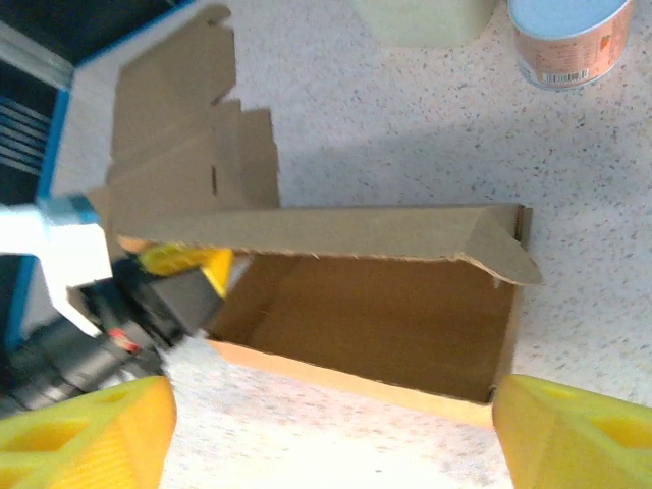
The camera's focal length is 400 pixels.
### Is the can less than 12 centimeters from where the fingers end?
Nope.

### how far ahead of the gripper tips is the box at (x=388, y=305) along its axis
~19.8 centimeters.

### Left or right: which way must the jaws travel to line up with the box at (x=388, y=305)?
Right.

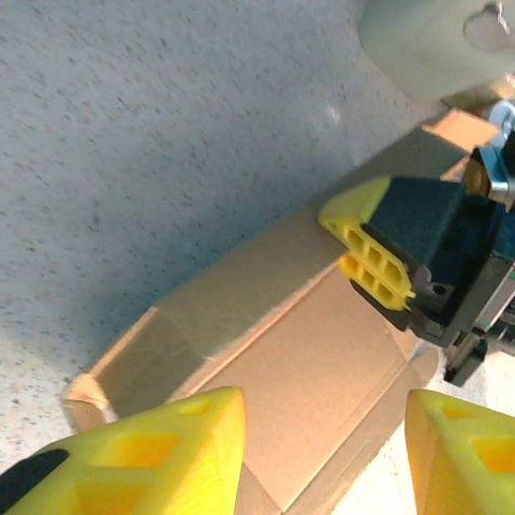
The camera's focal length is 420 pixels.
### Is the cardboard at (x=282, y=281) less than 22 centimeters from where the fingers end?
Yep.

